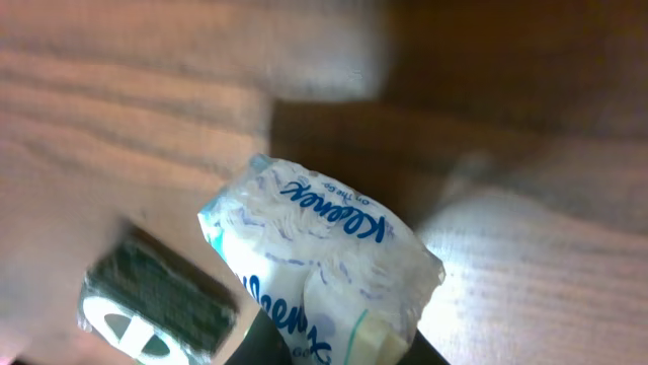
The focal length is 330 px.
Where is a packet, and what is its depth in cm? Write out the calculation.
Position in the image: (331, 264)
Endpoints: (269, 315), (380, 204)
Span in pixels = √((380 - 269)² + (315 - 204)²) = 157 px
Physical span ≈ 3.3 cm
Depth = focal length · physical span / span in pixels = 330 · 3.3 / 157 = 6.9 cm
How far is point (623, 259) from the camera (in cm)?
7.4
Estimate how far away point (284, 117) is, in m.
0.08
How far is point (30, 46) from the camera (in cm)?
9.6
